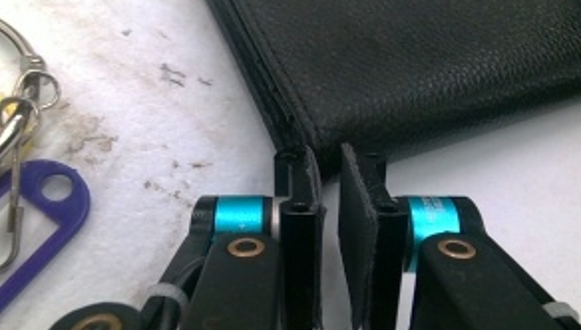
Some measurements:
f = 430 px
foreground pick, the spot at column 357, row 104 vs the spot at column 373, row 197 = spot at column 373, row 197
farther item, the spot at column 229, row 4 vs the spot at column 295, row 154 = spot at column 229, row 4
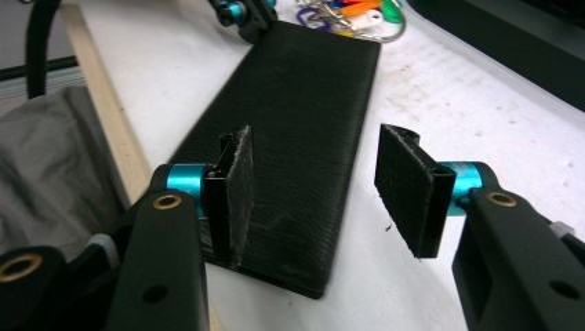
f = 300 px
foreground pick, the spot at column 373, row 173 vs the spot at column 88, row 134 = spot at column 373, row 173
farther item, the spot at column 462, row 69 vs the spot at column 283, row 200 = spot at column 462, row 69
